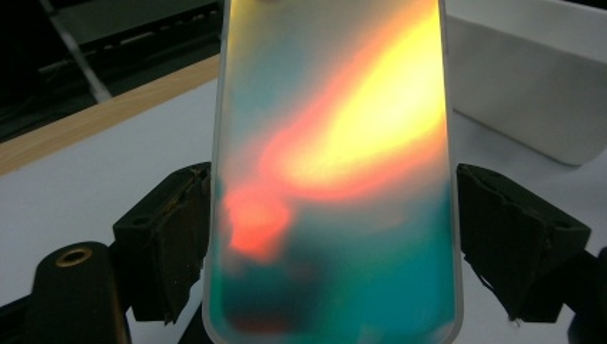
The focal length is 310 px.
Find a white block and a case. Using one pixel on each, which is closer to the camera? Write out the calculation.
White block: pixel (528, 92), depth ≈ 26.6 cm
Case: pixel (332, 172), depth ≈ 8.3 cm
Comparison: 8.3 < 26.6
Answer: case
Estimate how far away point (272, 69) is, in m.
0.087
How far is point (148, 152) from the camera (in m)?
0.316
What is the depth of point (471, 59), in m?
0.289
